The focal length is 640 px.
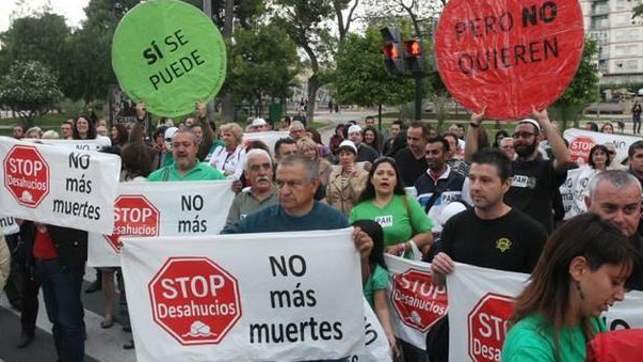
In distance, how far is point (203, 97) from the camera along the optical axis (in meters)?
5.90

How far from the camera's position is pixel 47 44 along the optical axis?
46568mm

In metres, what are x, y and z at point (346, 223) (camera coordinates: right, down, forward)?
(0.14, 0.24, 3.53)

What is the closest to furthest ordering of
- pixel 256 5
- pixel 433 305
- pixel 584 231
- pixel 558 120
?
pixel 584 231
pixel 433 305
pixel 558 120
pixel 256 5

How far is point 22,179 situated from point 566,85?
14.4 ft

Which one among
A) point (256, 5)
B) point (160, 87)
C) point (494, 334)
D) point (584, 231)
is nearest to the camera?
point (584, 231)

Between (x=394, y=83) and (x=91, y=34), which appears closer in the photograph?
(x=394, y=83)

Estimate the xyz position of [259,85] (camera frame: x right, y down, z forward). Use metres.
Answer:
(-2.77, -4.26, 28.76)

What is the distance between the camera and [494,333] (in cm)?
337

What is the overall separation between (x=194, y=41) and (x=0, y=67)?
4428cm

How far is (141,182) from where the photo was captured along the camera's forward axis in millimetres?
5856

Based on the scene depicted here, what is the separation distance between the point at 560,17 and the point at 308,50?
3246 centimetres

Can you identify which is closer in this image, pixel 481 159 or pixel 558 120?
pixel 481 159

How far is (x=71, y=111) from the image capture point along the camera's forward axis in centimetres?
5329

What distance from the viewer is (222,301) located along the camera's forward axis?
3.55m

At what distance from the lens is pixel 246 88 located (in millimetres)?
28449

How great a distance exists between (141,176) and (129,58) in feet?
4.08

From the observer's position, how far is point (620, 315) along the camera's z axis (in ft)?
9.97

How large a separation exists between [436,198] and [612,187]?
9.39ft

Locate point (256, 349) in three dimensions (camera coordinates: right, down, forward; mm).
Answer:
(-349, 905, 3426)

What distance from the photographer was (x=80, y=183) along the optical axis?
5.16m

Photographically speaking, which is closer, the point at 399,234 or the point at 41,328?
the point at 399,234

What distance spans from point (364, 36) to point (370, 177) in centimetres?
2224
